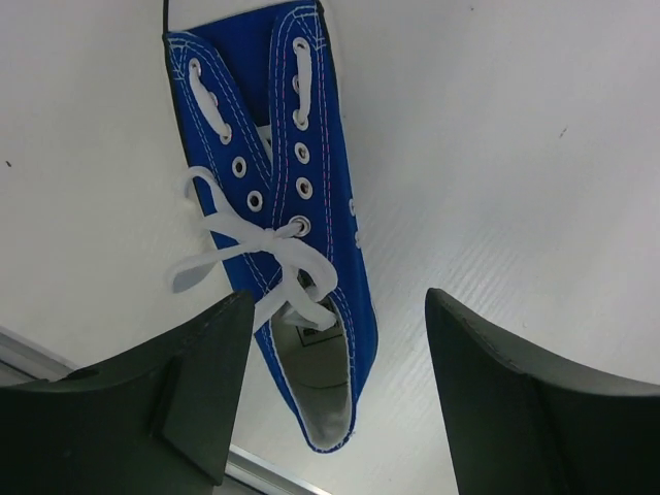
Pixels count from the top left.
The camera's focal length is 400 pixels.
[INFO] the blue shoe @ <253, 77> distance from fingertips (meters): 0.116
